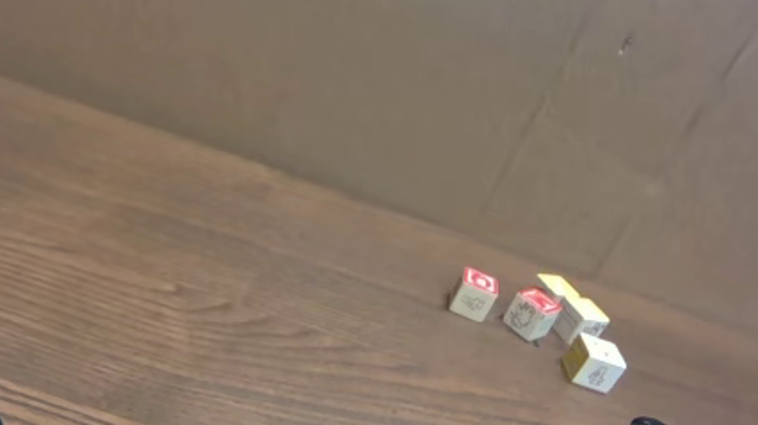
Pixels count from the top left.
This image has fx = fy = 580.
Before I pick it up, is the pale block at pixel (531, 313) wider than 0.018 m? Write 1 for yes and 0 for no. 1
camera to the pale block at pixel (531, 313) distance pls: 0.476 m.
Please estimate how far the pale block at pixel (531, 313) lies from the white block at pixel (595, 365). 0.062 m.
